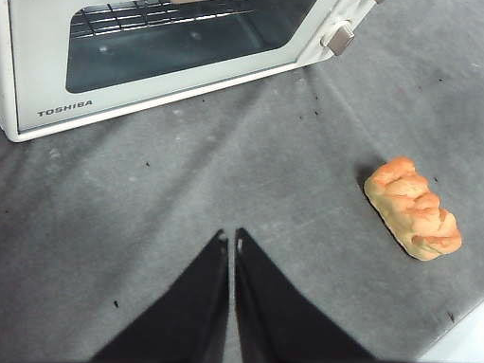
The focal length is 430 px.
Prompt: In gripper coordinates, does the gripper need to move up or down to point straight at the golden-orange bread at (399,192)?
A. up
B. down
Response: B

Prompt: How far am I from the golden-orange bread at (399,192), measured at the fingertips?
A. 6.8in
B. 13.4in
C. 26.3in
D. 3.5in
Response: B

